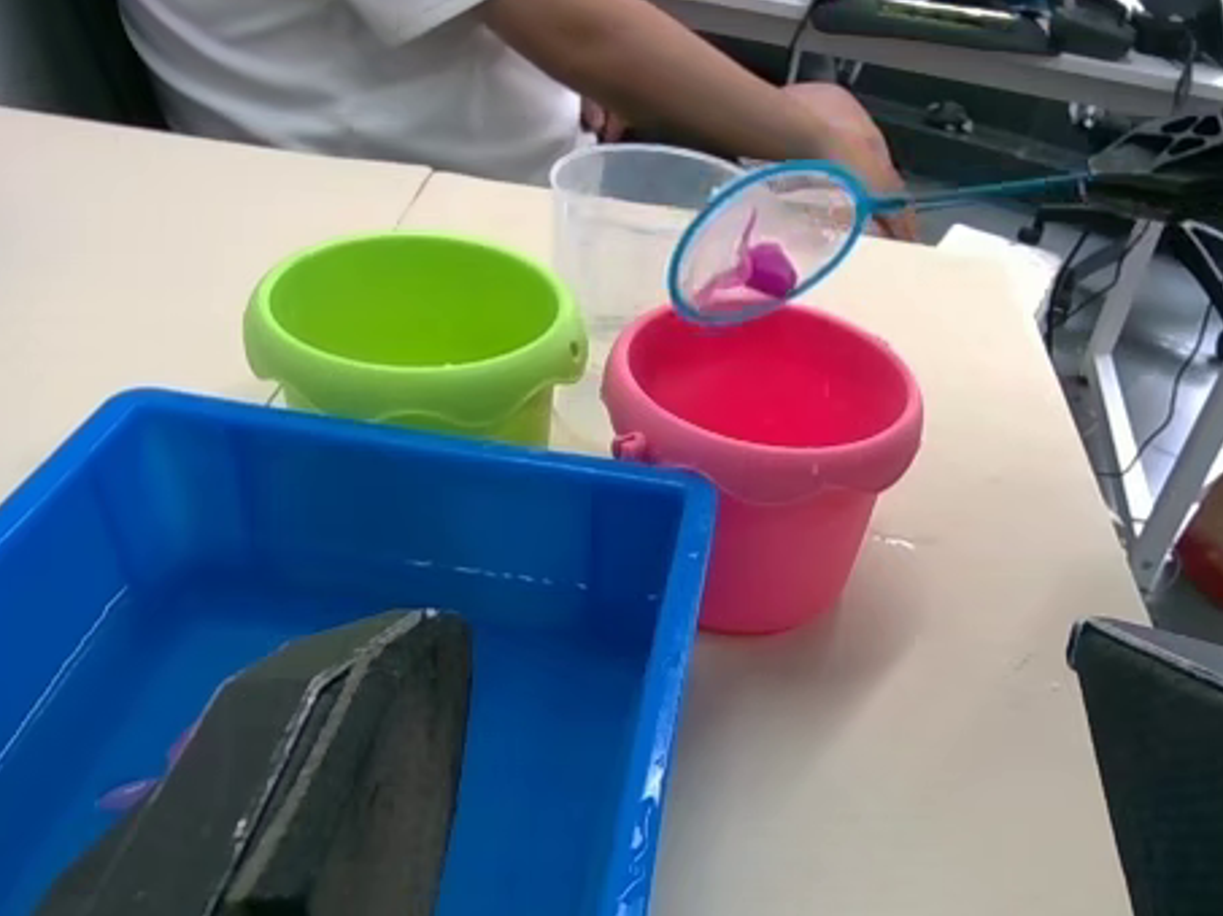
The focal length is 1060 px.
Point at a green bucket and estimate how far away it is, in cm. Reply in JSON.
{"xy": [398, 328], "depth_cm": 42.9}
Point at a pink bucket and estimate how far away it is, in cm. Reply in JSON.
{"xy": [792, 409], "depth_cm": 43.4}
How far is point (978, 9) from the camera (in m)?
0.992
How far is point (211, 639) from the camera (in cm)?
34.4
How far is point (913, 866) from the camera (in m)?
0.336
